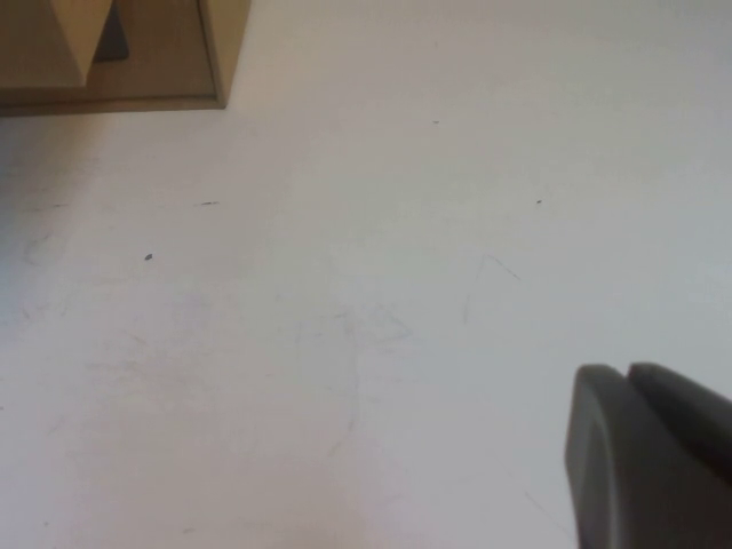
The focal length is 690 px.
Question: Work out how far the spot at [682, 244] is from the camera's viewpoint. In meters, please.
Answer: 0.313 m

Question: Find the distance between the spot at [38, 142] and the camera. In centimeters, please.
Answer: 40.9 cm

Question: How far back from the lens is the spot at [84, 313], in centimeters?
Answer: 30.4 cm

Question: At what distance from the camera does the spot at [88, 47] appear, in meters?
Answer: 0.233 m

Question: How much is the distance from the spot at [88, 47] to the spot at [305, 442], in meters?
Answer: 0.155 m

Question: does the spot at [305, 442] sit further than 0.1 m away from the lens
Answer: yes

